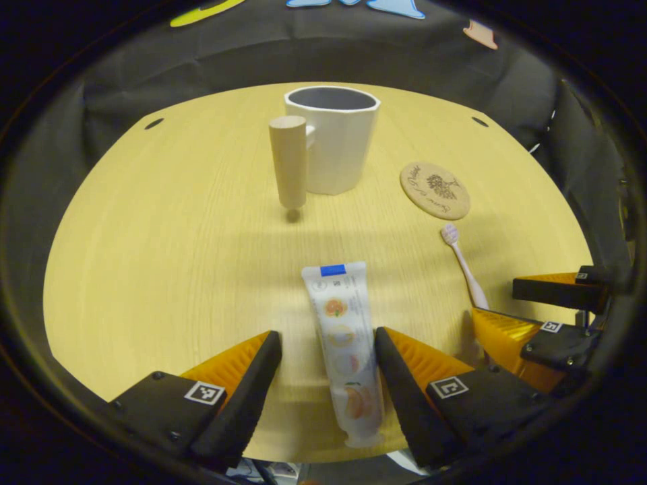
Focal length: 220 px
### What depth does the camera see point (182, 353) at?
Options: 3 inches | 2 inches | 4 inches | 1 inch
4 inches

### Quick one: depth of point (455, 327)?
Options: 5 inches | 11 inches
5 inches

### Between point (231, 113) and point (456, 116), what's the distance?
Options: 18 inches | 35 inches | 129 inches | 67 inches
18 inches

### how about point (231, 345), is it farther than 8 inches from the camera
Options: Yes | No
No

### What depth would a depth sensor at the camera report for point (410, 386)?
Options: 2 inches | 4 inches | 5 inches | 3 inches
3 inches

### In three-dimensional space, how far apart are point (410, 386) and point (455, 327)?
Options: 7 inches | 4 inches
4 inches

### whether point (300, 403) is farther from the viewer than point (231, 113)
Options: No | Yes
No

